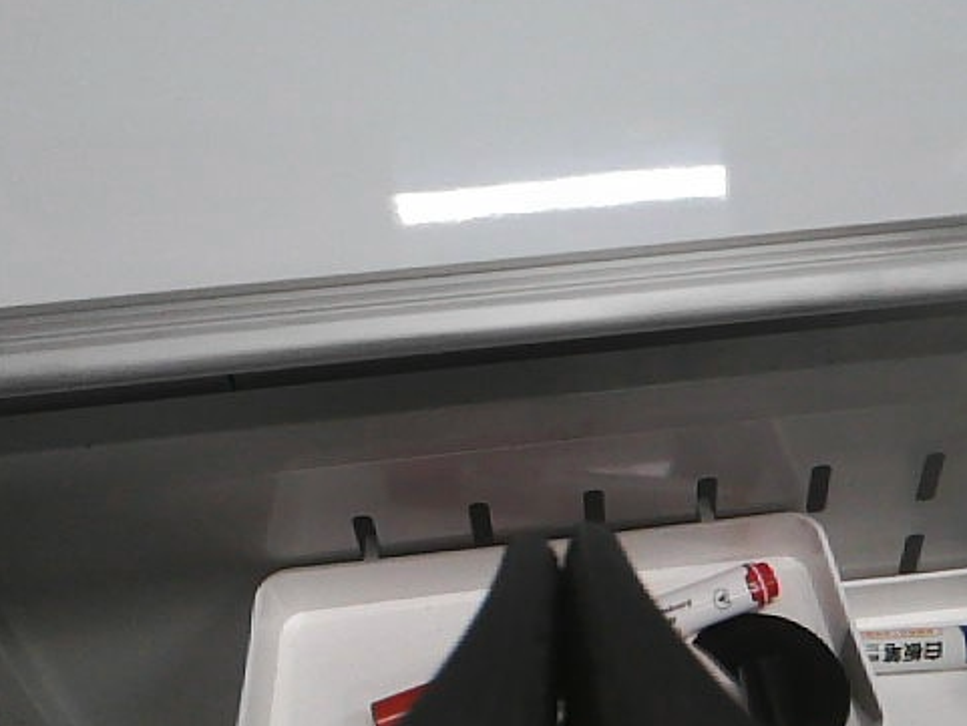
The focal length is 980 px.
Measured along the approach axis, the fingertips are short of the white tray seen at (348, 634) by 196 millimeters.
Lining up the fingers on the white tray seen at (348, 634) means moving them 75 millimeters to the left and 153 millimeters down.
